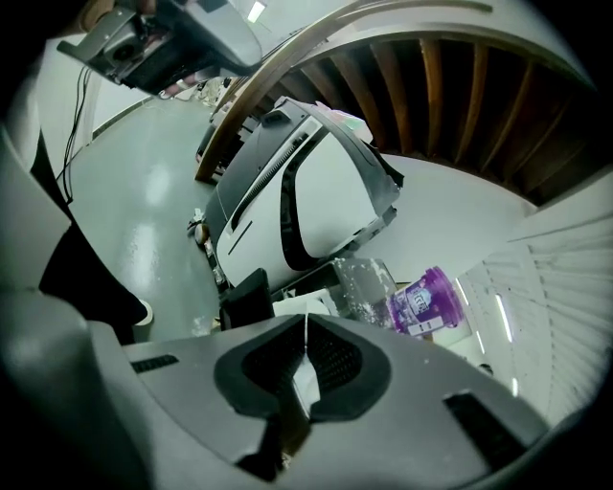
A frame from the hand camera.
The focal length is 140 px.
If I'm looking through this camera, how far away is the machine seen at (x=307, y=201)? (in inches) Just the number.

17.9

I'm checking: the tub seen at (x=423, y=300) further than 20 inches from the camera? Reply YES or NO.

NO.

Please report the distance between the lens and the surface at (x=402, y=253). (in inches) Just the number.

50.9

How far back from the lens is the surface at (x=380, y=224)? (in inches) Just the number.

43.6

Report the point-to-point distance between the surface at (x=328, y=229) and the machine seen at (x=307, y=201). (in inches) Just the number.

4.4

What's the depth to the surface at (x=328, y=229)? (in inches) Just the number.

18.7

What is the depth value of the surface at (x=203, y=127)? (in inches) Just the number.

59.8

